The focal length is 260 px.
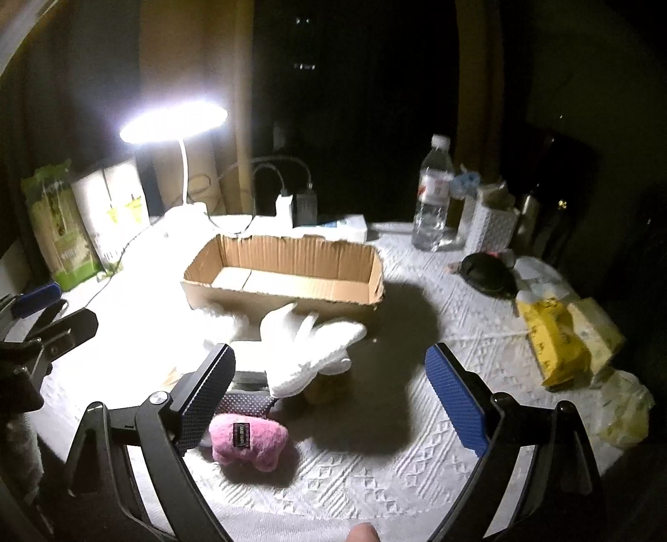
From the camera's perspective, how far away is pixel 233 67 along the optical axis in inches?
16.42

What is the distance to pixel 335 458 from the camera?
192mm

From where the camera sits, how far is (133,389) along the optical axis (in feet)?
0.703

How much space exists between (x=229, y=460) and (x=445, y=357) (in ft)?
0.672

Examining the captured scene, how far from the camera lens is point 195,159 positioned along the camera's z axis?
1.703 feet

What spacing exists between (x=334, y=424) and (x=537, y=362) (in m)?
0.297

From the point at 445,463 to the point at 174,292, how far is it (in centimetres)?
42.9

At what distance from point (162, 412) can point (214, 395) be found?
27 mm

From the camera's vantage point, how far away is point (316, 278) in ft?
1.316

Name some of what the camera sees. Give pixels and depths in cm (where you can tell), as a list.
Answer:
- empty cardboard box [288,275]: 40.0 cm
- water bottle [434,196]
- dark bowl [486,275]: 36.3 cm
- pink plush toy [248,440]: 17.7 cm
- lit desk lamp [175,125]: 26.5 cm

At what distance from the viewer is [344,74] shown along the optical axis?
21.77 inches

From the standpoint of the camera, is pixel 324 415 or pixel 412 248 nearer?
pixel 324 415

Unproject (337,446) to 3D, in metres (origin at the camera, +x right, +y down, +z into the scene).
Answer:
(0.006, 0.165, 0.202)

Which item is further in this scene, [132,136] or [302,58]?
[302,58]

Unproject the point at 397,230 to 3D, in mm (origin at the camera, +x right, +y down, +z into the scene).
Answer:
(145, -91, 542)

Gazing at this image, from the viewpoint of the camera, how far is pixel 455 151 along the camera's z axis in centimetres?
81.7

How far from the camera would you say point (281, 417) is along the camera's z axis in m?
0.222

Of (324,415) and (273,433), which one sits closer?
(273,433)
